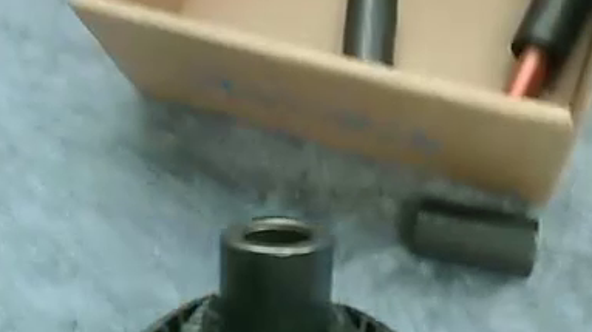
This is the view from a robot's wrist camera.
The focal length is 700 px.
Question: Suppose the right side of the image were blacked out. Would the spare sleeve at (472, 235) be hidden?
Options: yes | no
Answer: yes

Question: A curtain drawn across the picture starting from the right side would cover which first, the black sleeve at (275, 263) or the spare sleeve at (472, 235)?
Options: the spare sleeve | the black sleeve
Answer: the spare sleeve

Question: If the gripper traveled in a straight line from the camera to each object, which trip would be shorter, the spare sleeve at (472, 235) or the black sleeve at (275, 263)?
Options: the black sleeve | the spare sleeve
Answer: the black sleeve

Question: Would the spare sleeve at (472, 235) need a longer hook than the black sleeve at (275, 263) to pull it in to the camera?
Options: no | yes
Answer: yes

